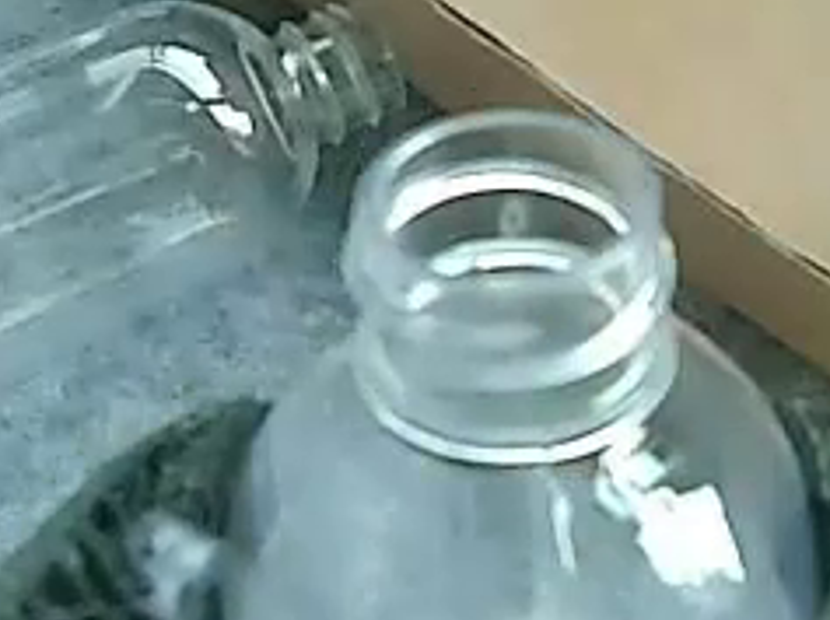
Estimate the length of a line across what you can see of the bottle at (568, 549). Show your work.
Real size: about 4.0 cm
Edge pixels: (225, 549), (810, 549)
Size in pixels = 810 - 225 = 585 px
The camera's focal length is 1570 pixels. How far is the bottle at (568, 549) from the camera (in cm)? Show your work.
Depth = focal length * real size / size in pixels = 1570 * 4.0 / 585 = 10.7 cm
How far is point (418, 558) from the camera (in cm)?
10.3
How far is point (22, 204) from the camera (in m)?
0.242
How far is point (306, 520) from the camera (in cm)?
10.7
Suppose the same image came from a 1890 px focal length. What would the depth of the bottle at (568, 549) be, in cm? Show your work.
Depth = focal length * real size / size in pixels = 1890 * 4.0 / 585 = 12.9 cm
